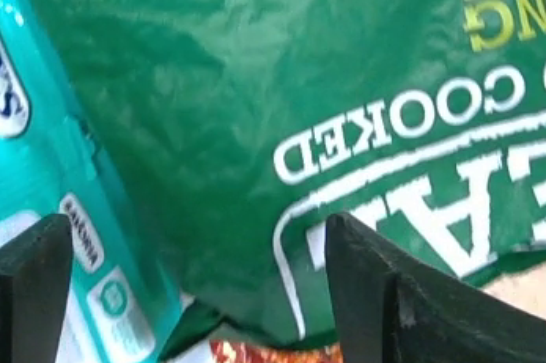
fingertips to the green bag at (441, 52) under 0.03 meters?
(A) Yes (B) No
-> B
